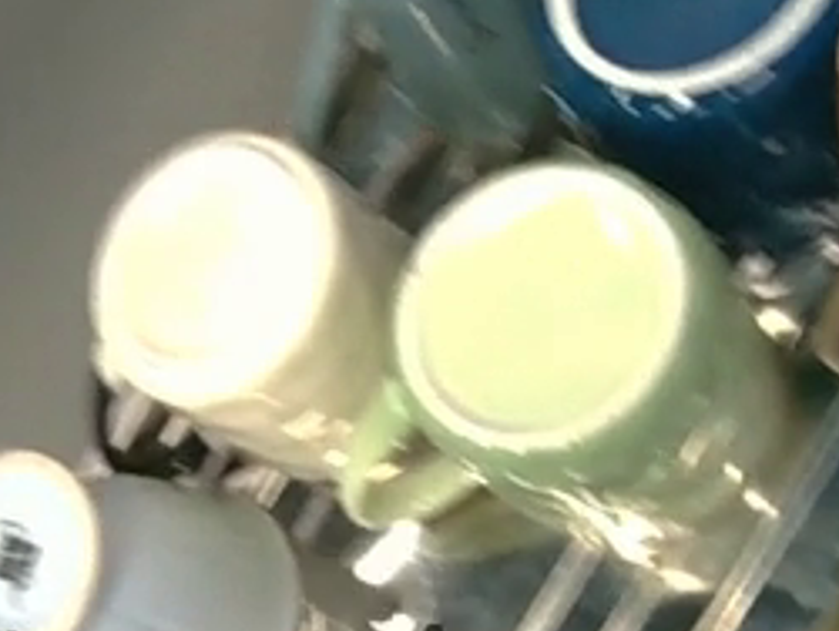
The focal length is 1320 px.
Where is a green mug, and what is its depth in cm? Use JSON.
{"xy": [588, 380], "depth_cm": 30.7}
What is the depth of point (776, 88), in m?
0.311
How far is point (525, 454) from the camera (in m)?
0.313
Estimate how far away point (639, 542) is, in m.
0.369
